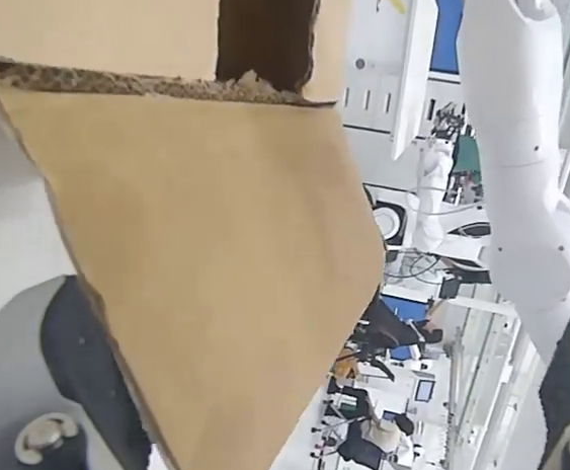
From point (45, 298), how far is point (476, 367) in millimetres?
5961

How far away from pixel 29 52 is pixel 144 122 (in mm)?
44

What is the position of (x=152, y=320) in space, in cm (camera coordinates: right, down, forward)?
(-3.5, 2.3, 13.1)

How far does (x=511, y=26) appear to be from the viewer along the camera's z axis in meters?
0.444

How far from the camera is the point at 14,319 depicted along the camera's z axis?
0.098 meters

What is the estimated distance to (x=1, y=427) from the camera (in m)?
0.083

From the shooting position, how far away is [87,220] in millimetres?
126

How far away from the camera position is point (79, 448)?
0.078 m

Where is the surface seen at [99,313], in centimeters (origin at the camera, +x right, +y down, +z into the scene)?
(-4.4, 1.9, 11.6)

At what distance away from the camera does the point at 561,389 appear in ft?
0.305

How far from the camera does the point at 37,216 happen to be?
1.129 feet

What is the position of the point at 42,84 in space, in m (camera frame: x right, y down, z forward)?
(-0.059, -0.036, 0.125)

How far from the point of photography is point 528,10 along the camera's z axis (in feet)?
1.441

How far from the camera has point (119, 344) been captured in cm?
11.7
